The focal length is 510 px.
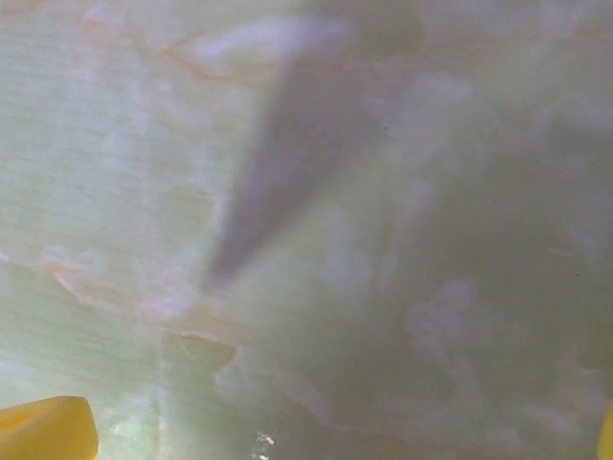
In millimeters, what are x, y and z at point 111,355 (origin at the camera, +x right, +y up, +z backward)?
(-41, -26, -109)

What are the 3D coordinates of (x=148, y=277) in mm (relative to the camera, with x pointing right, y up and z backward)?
(-32, -10, -106)

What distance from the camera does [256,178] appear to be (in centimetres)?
10.1

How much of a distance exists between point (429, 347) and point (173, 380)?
53 millimetres

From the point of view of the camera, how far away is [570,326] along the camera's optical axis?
9.1 centimetres

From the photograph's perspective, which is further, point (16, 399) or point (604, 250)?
point (16, 399)

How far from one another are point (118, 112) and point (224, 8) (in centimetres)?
3.0

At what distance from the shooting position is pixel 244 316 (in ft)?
0.338

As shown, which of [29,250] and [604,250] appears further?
[29,250]

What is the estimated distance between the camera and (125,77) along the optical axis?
0.105m

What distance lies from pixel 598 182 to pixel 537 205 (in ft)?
0.038

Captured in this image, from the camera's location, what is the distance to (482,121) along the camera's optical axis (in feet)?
0.303

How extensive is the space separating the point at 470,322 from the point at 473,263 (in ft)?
0.037

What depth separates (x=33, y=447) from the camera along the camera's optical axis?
0.262ft

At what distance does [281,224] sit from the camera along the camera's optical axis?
10.1cm

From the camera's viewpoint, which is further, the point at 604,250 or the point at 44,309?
the point at 44,309

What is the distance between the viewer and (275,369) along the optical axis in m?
0.102

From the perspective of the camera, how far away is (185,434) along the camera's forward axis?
4.20 inches

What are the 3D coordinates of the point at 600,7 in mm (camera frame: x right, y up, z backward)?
(53, 40, -88)

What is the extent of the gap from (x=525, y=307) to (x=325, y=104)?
5.4 cm

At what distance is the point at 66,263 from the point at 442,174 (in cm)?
7.9
